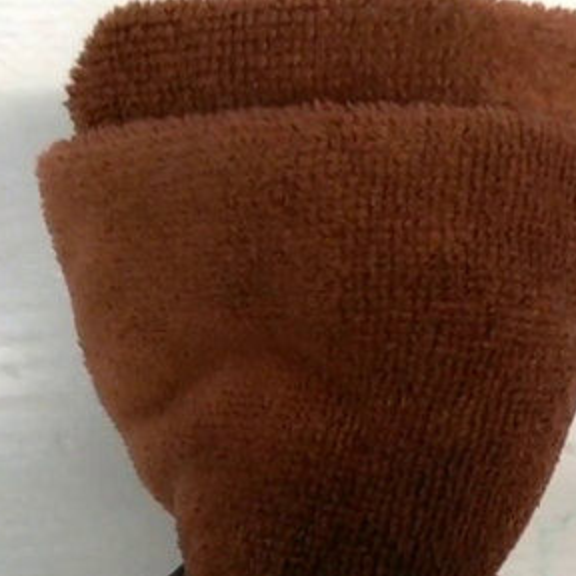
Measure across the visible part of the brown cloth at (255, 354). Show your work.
Physical size ≈ 6.4 cm
Opposite edges: (64, 274), (548, 478)
Apparent size = √((548 - 64)² + (478 - 274)²) = 525 px
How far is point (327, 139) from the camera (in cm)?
7.9
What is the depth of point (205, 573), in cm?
9.1
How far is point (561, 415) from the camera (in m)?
0.093
